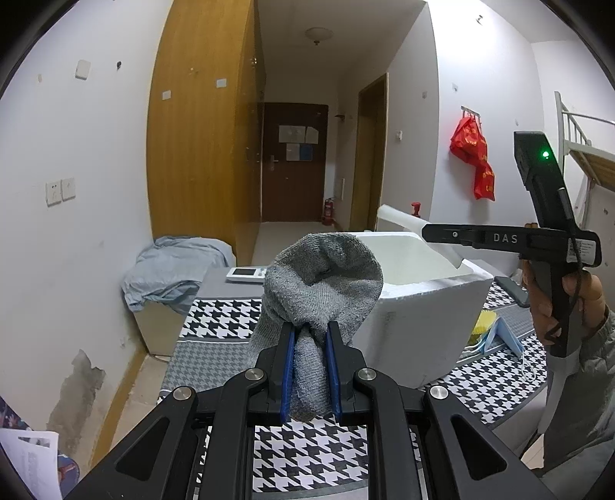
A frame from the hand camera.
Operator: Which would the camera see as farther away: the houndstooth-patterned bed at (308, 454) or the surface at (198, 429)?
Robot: The houndstooth-patterned bed at (308, 454)
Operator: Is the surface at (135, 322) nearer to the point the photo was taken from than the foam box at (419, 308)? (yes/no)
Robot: No
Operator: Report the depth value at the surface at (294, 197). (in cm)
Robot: 386 cm
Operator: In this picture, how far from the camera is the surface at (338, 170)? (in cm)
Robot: 352 cm
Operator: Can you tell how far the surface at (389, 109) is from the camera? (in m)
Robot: 1.76 m
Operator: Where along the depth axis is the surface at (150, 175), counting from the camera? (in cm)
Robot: 117 cm
